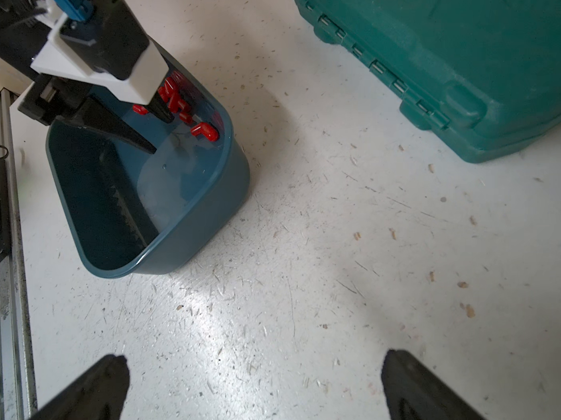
1. Gripper needs to face the closed green hard case seen at x=481, y=67. What's the shift across and up/down? (Unit: centimeters) Answer in a sentence.
The alignment correction needed for the closed green hard case seen at x=481, y=67 in the gripper's own frame is 13.0cm to the right and 9.2cm up.
2. Can you see if the screw protection sleeves seen at x=175, y=96 is left of the fingertips? Answer yes or no.
yes
3. From the tips of the fingers, how far forward along the approach axis is the storage box seen at x=191, y=219? (Unit: centimeters) Answer in a sentence.
The approach depth from the fingertips to the storage box seen at x=191, y=219 is about 11.7cm.
4. Is it an upward or downward move in the gripper's image to point at the screw protection sleeves seen at x=175, y=96? Answer in a sentence.
In the gripper's camera frame, the direction toward the screw protection sleeves seen at x=175, y=96 is up.
5. How far does the TCP still need to travel forward to reach the level of the screw protection sleeves seen at x=175, y=96? (Unit: centimeters) Answer in a sentence.
The gripper's remaining advance to be level with the screw protection sleeves seen at x=175, y=96 is 25.2cm.
6. How much more forward travel do the fingers need to be level with the closed green hard case seen at x=481, y=67? (Unit: centimeters) Answer in a sentence.
The forward offset of the closed green hard case seen at x=481, y=67 from the gripper's fingertips along the gripper's pointing direction is 11.0cm.
7. how much do we shift the wrist sideways to center the fingers on the storage box seen at x=191, y=219
(Unit: centimeters) Answer in a sentence.
To line the gripper up with the storage box seen at x=191, y=219, it needs to move 4.5cm to the left.
